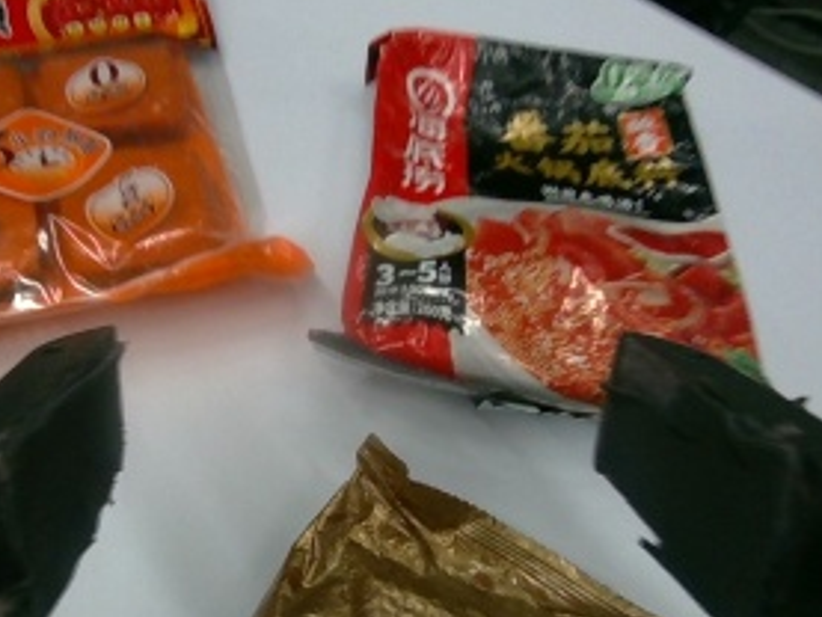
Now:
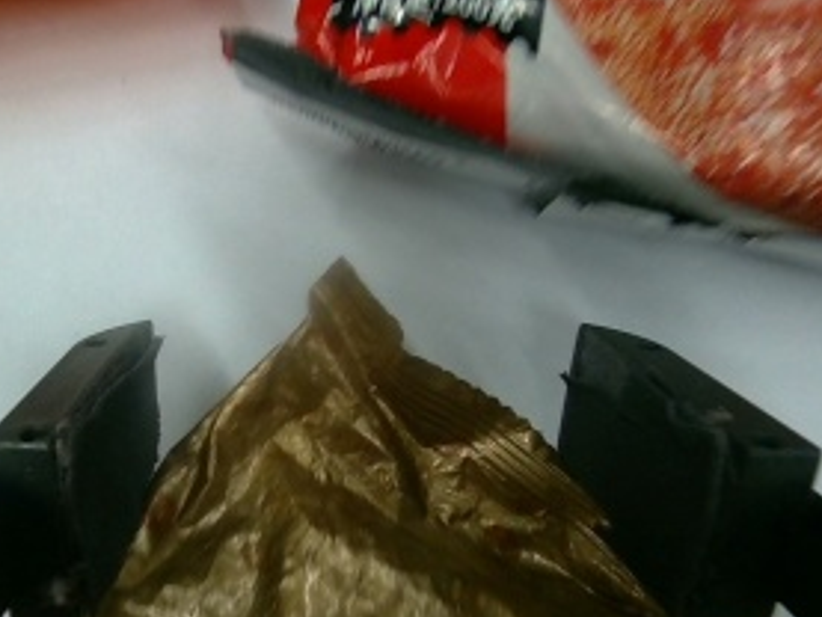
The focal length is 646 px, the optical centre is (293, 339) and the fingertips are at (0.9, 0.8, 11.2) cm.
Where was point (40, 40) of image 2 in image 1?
[183, 317]
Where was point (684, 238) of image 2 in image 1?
[548, 419]
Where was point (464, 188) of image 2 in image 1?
[436, 395]
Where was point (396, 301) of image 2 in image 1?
[403, 458]
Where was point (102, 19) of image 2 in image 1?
[216, 303]
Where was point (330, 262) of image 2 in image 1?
[366, 435]
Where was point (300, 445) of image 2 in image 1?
[363, 537]
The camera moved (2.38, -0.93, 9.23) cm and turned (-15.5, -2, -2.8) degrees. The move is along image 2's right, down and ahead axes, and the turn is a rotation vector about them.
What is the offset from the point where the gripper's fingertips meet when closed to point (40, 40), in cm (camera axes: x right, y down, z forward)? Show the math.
Match in image 1: (183, 317)
Lens distortion: small
Without the rotation = (183, 317) rotated by (15.5, 2, 2.8) degrees = (207, 131)
Disparity in x = 207 - 40 = 167 px
Pixels from centre = 207 - 293 = -86 px
Depth = (focal length × move right - pixels from centre × move ahead) / disparity = (646 × 2.38 - (-86) × 9.23) / 167 = (1537.48 - (-793.78)) / 167 = 2331.26 / 167 = 14.0 cm
Right of the camera = (x - centre x) × depth / focal length = (40 - 293) × 14.0 / 646 = -5.5 cm
Down from the camera = (y - centre y) × depth / focal length = (40 - 339) × 14.0 / 646 = -6.5 cm
Offset = (right, down, depth) - fingertips = (-5.5, -6.5, 14.0) - (0.9, 0.8, 11.2) = (-6.4, -7.3, 2.8) cm
Between the fingers? no
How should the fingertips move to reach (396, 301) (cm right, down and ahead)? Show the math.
Match in image 1: (403, 458)
Lens distortion: small
Without the rotation = (403, 458) rotated by (15.5, 2, 2.8) degrees = (423, 288)
Disparity in x = 423 - 396 = 27 px
Pixels from centre = 423 - 293 = 130 px
Depth = (focal length × move right - pixels from centre × move ahead) / disparity = (646 × 2.38 - 130 × 9.23) / 27 = (1537.48 - 1199.9) / 27 = 337.58 / 27 = 12.5 cm
Right of the camera = (x - centre x) × depth / focal length = (396 - 293) × 12.5 / 646 = 2.0 cm
Down from the camera = (y - centre y) × depth / focal length = (301 - 339) × 12.5 / 646 = -0.7 cm
Offset = (right, down, depth) - fingertips = (2.0, -0.7, 12.5) - (0.9, 0.8, 11.2) = (1.1, -1.5, 1.3) cm
Between the fingers? no
